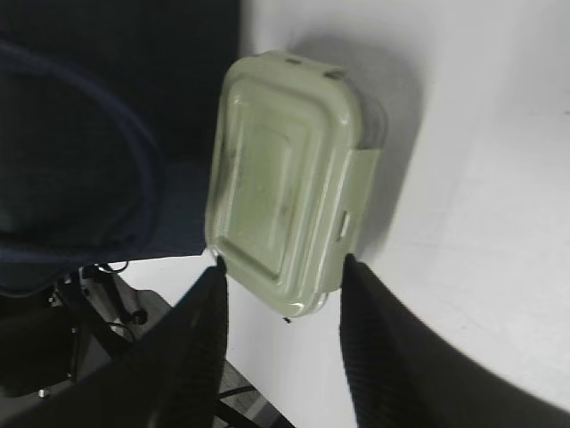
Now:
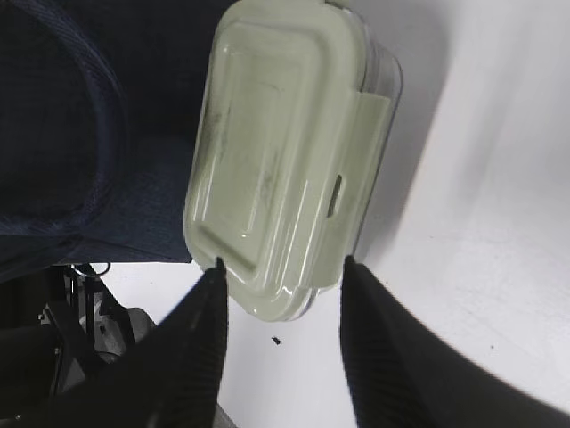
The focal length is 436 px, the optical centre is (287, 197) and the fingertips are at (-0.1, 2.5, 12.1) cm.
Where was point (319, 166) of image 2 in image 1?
[328, 204]
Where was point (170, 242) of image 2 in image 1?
[185, 242]
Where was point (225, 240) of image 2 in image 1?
[249, 253]
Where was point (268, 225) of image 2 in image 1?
[287, 246]
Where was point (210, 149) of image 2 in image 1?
[228, 178]
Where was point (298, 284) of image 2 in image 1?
[315, 291]
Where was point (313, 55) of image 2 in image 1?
[318, 117]
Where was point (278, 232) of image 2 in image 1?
[296, 252]
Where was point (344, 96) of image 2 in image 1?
[346, 153]
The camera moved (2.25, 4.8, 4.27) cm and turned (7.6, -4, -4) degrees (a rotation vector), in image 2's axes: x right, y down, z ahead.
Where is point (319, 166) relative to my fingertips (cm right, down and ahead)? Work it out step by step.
In image 1: (328, 204)
Lens distortion: small
Without the rotation = (328, 204) rotated by (-7.6, 4, 4) degrees = (357, 267)
Shift in y = 267 − 166 = 101 px
Pixels from centre = 267 − 197 = 70 px
Depth = (focal length × move down − pixels from centre × move ahead) / shift = (436 × 4.8 − 70 × 4.27) / 101 = (2092.8 − 298.9) / 101 = 1793.9 / 101 = 17.8 cm
Right of the camera = (x − centre x) × depth / focal length = (319 − 287) × 17.8 / 436 = 1.3 cm
Down from the camera = (y − centre y) × depth / focal length = (166 − 197) × 17.8 / 436 = -1.3 cm
Offset = (right, down, depth) − fingertips = (1.3, -1.3, 17.8) − (-0.1, 2.5, 12.1) = (1.4, -3.8, 5.7) cm
Between the fingers? no
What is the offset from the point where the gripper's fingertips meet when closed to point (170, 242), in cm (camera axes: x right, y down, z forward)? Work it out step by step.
In image 1: (185, 242)
Lens distortion: small
Without the rotation = (185, 242) rotated by (-7.6, 4, 4) degrees = (210, 294)
Shift in y = 294 − 242 = 52 px
Pixels from centre = 294 − 197 = 97 px
Depth = (focal length × move down − pixels from centre × move ahead) / shift = (436 × 4.8 − 97 × 4.27) / 52 = (2092.8 − 414.19) / 52 = 1678.61 / 52 = 32.3 cm
Right of the camera = (x − centre x) × depth / focal length = (170 − 287) × 32.3 / 436 = -8.7 cm
Down from the camera = (y − centre y) × depth / focal length = (242 − 197) × 32.3 / 436 = 3.3 cm
Offset = (right, down, depth) − fingertips = (-8.7, 3.3, 32.3) − (-0.1, 2.5, 12.1) = (-8.6, 0.8, 20.2) cm
Between the fingers? no
